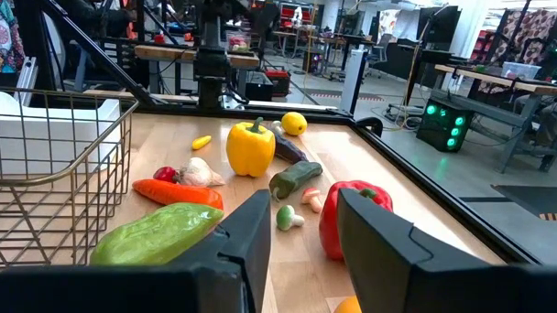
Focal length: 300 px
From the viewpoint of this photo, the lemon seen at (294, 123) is 66.5 centimetres away.
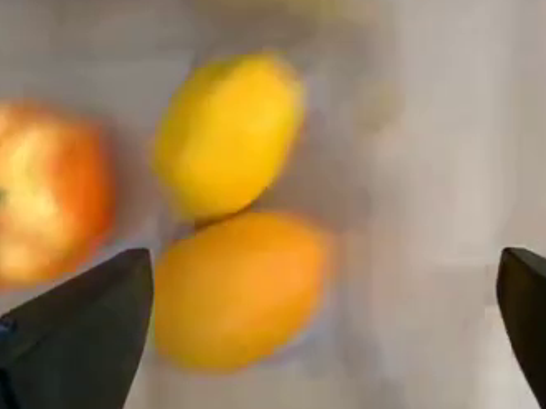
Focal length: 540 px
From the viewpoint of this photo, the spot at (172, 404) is 25.5 centimetres away.
